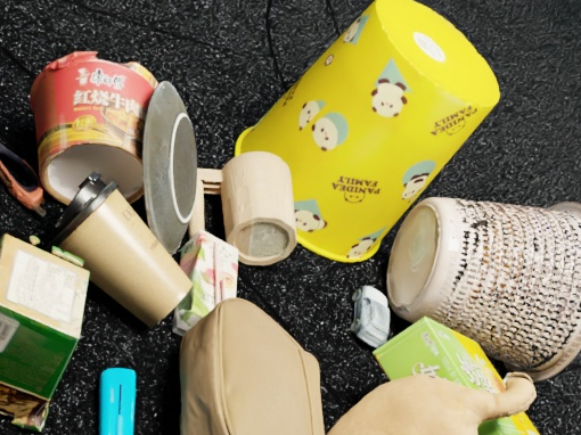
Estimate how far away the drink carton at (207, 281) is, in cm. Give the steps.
Edge pixels: (199, 231), (187, 331)
Real size ≈ 10.3 cm
Size in pixels = √((199 - 187)² + (331 - 231)²) = 101 px
Focal length ≈ 1050 px
Distance = focal length × real size / size in pixels = 1050 × 10.3 / 101 = 107.1 cm
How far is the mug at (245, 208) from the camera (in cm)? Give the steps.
Edge pixels: (250, 151), (250, 265)
Real size ≈ 12.9 cm
Size in pixels = 265 - 151 = 114 px
Distance = focal length × real size / size in pixels = 1050 × 12.9 / 114 = 118.8 cm
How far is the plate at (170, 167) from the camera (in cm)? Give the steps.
Edge pixels: (164, 80), (170, 254)
Real size ≈ 17.9 cm
Size in pixels = √((170 - 164)² + (254 - 80)²) = 174 px
Distance = focal length × real size / size in pixels = 1050 × 17.9 / 174 = 108.0 cm
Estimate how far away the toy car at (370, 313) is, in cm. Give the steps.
Edge pixels: (373, 286), (368, 346)
Real size ≈ 7.1 cm
Size in pixels = √((373 - 368)² + (346 - 286)²) = 60 px
Distance = focal length × real size / size in pixels = 1050 × 7.1 / 60 = 124.2 cm
